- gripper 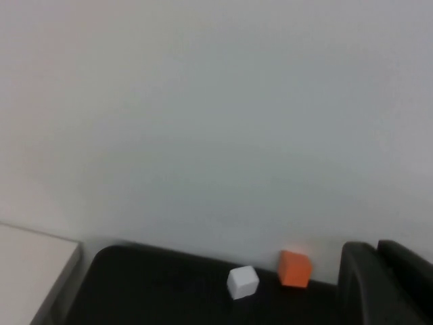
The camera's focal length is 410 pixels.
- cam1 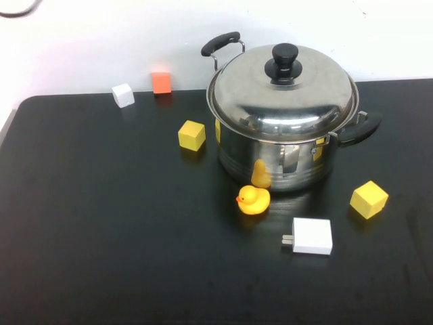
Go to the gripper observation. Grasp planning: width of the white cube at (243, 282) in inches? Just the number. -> 1.9
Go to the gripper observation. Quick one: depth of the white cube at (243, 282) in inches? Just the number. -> 22.5
